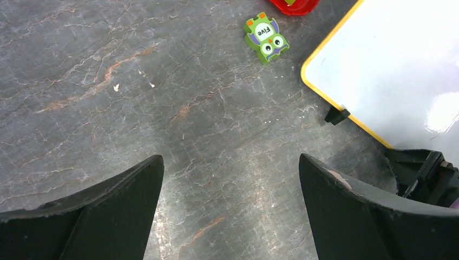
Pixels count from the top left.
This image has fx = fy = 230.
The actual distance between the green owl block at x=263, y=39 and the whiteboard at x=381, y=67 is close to 18 cm.
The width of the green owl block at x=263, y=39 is 5 cm.
